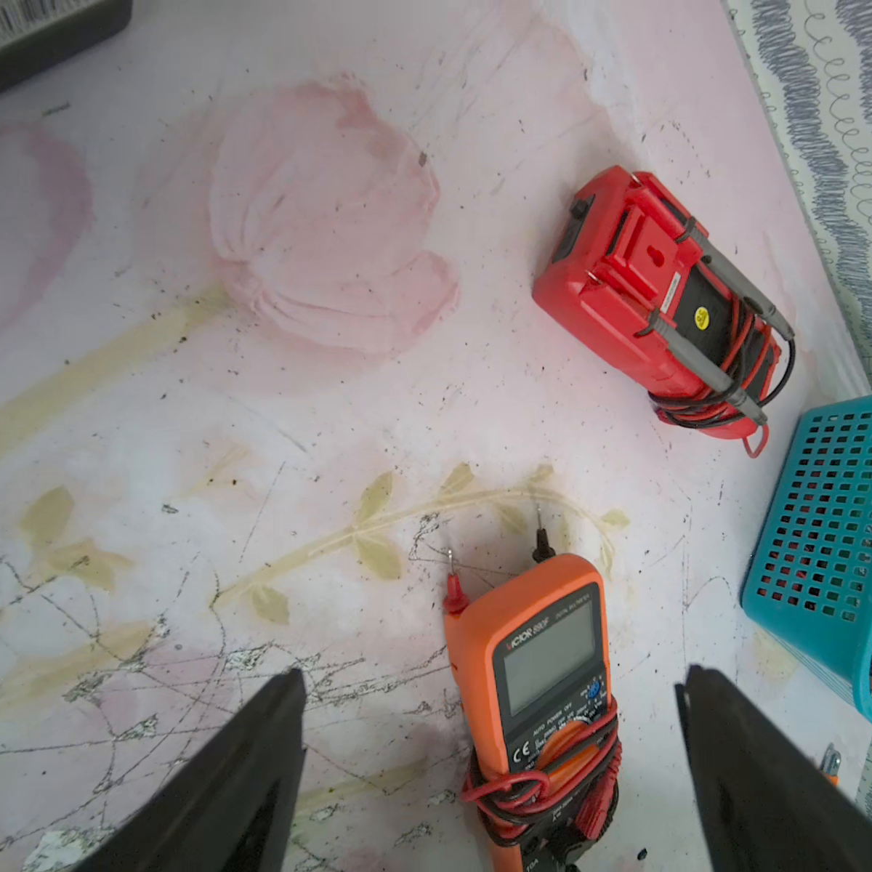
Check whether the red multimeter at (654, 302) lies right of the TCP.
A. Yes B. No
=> A
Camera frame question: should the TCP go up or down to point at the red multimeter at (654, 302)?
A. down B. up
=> B
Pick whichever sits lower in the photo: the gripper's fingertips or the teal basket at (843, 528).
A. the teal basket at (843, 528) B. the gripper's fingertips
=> B
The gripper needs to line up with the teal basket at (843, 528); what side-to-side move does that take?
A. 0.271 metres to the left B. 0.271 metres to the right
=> B
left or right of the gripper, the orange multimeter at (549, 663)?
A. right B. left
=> A
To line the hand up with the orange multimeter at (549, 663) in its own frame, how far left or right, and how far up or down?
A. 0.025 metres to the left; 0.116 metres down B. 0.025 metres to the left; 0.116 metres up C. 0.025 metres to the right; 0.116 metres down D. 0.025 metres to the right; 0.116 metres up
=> C
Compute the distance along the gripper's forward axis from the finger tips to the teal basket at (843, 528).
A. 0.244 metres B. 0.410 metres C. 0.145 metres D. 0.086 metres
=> A
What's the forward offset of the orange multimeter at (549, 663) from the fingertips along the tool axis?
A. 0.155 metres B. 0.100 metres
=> B
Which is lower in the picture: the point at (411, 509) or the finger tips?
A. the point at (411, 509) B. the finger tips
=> B
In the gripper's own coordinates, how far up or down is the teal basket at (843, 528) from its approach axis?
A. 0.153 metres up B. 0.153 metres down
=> B
